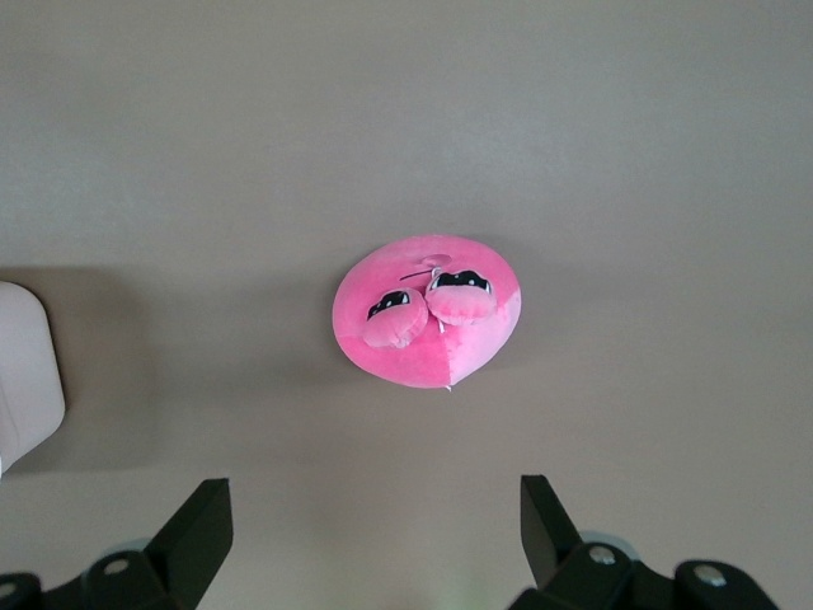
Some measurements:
**Question:** The toy at 427,308 - right of the hand or not? Answer in JSON.
**Answer:** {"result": true}

**Question:** How much approach distance remains between the fingertips and the toy at 427,308, in cm? Round it. Answer in JSON.
**Answer:** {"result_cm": 25}

